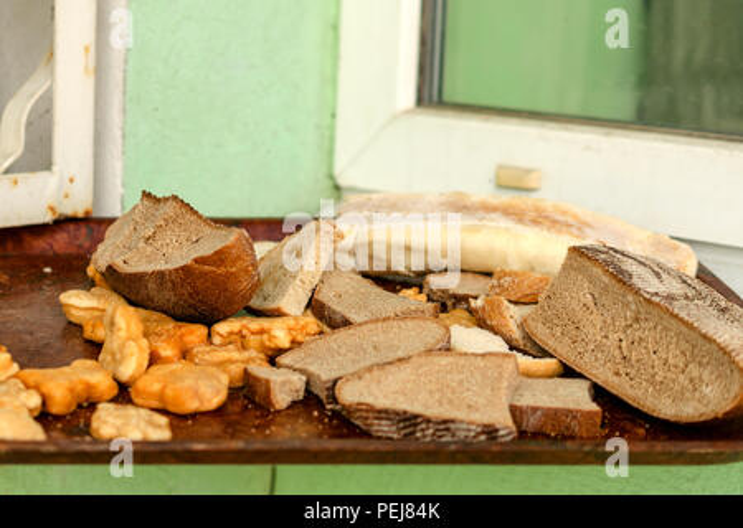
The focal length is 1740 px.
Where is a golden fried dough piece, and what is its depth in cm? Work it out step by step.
Position in the image: (265, 332)
Endpoints: (212, 334), (321, 330)
Size in pixels = √((321 − 212)² + (334 − 330)²) = 109 px
Real size ≈ 6.8 cm
Depth = focal length × real size / size in pixels = 1740 × 6.8 / 109 = 108.6 cm
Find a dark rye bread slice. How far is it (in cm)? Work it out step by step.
Position in the image: (435, 398)
Endpoints: (337, 400), (512, 393)
Size in pixels = √((512 − 337)² + (400 − 393)²) = 175 px
Real size ≈ 9.9 cm
Depth = focal length × real size / size in pixels = 1740 × 9.9 / 175 = 98.4 cm
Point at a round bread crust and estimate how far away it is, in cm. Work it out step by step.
Position in the image: (195, 282)
Endpoints: (116, 291), (256, 274)
Size in pixels = √((256 − 116)² + (291 − 274)²) = 141 px
Real size ≈ 8.8 cm
Depth = focal length × real size / size in pixels = 1740 × 8.8 / 141 = 108.6 cm
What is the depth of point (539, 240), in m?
1.22
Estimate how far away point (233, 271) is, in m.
1.07
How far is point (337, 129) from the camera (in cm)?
150.8
